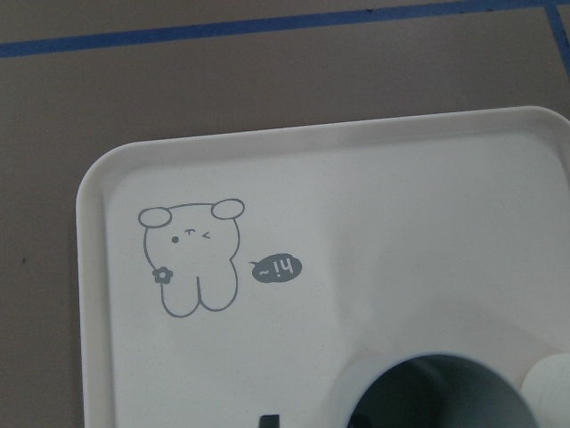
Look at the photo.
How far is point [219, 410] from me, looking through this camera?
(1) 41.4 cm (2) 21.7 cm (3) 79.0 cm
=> 2
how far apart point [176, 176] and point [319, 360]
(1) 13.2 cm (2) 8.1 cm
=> 1
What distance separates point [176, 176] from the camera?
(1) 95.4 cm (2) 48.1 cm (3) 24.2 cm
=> 3
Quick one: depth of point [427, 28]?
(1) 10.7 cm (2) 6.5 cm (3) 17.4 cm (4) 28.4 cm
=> 4
